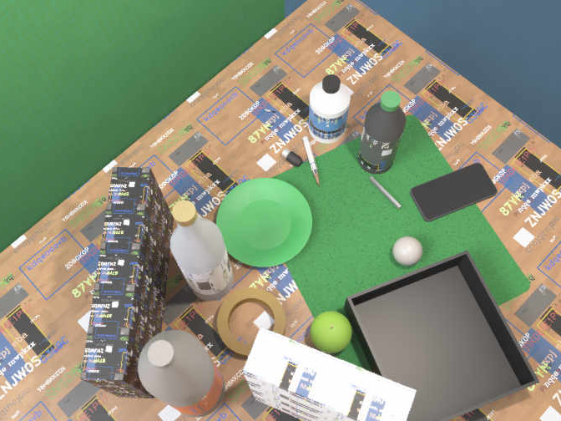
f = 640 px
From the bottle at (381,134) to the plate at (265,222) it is 255mm.
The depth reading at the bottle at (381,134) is 1028mm.
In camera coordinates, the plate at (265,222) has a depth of 1120mm.
